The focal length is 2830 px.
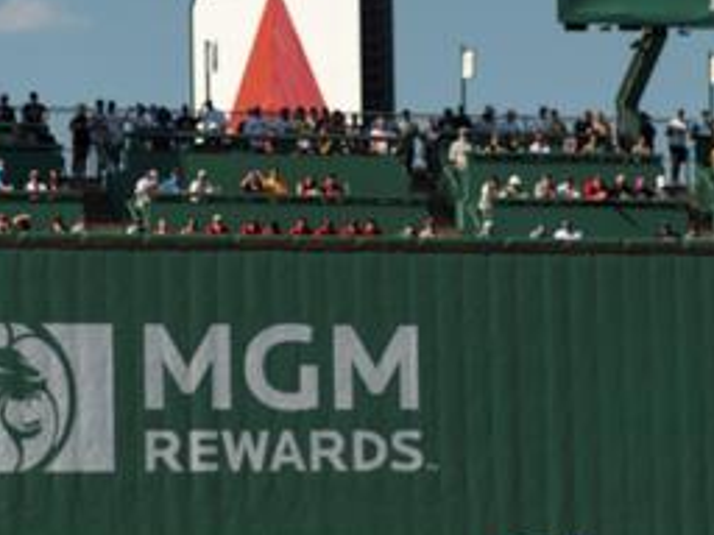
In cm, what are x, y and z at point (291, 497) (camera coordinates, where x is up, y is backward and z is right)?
(-312, -3832, -89)

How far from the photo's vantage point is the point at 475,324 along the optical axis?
3901 cm

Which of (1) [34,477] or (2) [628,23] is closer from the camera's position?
(1) [34,477]

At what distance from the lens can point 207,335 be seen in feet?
125

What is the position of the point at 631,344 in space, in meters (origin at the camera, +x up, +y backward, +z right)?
(-1.07, -39.46, 3.82)

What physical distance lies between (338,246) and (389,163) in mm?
7757

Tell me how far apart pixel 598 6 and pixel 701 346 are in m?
10.8

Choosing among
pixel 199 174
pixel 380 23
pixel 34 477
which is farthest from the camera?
pixel 380 23

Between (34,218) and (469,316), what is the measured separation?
7.74m

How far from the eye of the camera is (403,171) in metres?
46.2

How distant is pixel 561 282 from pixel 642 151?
9171mm

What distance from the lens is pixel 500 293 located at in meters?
39.1

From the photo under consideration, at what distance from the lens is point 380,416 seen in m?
38.6

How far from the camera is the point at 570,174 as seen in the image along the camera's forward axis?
4717cm

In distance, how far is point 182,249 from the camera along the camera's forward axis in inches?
1506

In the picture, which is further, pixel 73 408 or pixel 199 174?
pixel 199 174

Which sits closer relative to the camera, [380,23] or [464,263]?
[464,263]

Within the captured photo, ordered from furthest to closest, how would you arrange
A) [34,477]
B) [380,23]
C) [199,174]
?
[380,23]
[199,174]
[34,477]

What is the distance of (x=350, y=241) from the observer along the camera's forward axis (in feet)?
127

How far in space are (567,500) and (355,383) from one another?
336cm

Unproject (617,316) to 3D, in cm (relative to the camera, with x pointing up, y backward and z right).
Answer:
(-68, -3947, 363)

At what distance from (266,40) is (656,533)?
29.8 m

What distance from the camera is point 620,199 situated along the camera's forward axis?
151 ft
